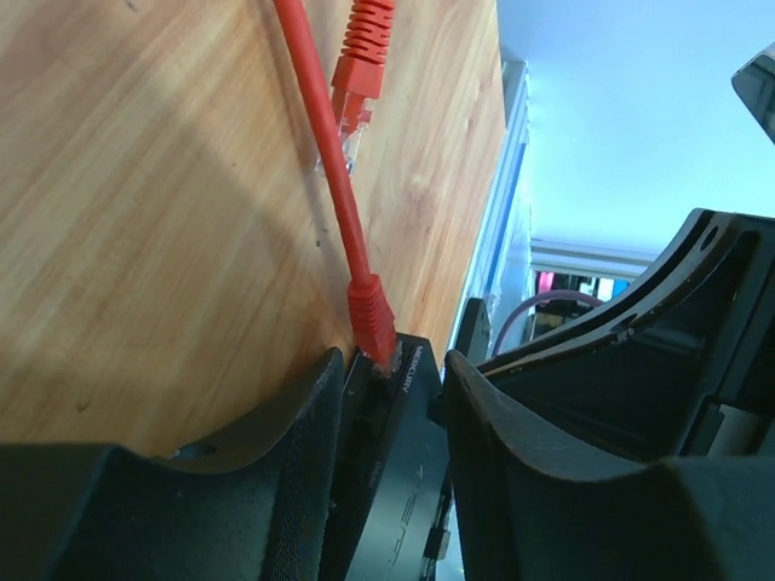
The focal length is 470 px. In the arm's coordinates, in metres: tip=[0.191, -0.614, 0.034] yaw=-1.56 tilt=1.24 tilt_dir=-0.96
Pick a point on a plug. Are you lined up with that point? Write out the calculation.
Plug: at (374, 317)
Where the gripper would land, going straight down: (376, 356)
Gap right in the picture ~ -0.004 m
Gap up in the picture ~ 0.015 m
Picture right, in the arm's axes = (cos(yaw), sin(yaw)) = (cos(-1.56), sin(-1.56)) = (0.011, -1.000)
Picture up, in the arm's axes = (-sin(yaw), cos(yaw)) = (1.000, 0.011)
Move = gap right * picture right + gap up * picture up = -0.004 * (0.011, -1.000) + 0.015 * (1.000, 0.011) = (0.015, 0.004) m
Target = tip + move = (0.191, -0.614) + (0.015, 0.004) = (0.206, -0.610) m
Distance to move = sqrt(0.015**2 + 0.004**2) = 0.016 m
Lined up (within 0.02 m)? 0.016 < 0.02, so yes
